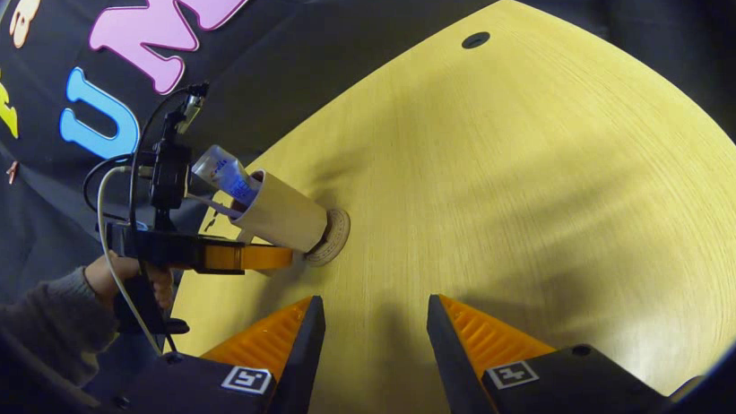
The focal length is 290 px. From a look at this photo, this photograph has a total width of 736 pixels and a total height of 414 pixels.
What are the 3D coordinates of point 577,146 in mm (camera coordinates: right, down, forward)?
(178, -52, 193)

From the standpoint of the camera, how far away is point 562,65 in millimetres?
232

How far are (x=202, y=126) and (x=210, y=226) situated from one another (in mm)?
347

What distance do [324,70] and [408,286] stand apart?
50.8cm

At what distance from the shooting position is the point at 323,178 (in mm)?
452

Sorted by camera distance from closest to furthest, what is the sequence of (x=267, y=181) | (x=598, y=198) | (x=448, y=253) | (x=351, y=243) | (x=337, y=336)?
(x=598, y=198), (x=448, y=253), (x=337, y=336), (x=267, y=181), (x=351, y=243)

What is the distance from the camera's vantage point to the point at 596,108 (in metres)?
0.188

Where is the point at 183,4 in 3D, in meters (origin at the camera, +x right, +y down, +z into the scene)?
(-0.352, -0.414, 0.323)

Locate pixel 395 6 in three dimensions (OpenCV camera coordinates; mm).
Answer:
(53, -414, 409)

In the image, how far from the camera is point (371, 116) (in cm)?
45.3

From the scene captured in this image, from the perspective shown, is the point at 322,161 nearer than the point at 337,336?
No

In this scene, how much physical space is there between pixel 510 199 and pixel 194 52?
2.036ft

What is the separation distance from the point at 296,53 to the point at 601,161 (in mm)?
549

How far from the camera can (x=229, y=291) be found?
489 millimetres

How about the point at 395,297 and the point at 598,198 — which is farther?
the point at 395,297

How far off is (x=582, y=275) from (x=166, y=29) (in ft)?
2.403

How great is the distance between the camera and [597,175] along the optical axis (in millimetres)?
171

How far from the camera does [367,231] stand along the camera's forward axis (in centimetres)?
32.1

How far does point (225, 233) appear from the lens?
2.152 ft

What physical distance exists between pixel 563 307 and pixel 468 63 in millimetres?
372

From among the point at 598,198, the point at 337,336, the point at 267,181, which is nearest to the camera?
the point at 598,198

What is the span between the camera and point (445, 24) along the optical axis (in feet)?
1.470

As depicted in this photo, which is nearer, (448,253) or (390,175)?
(448,253)
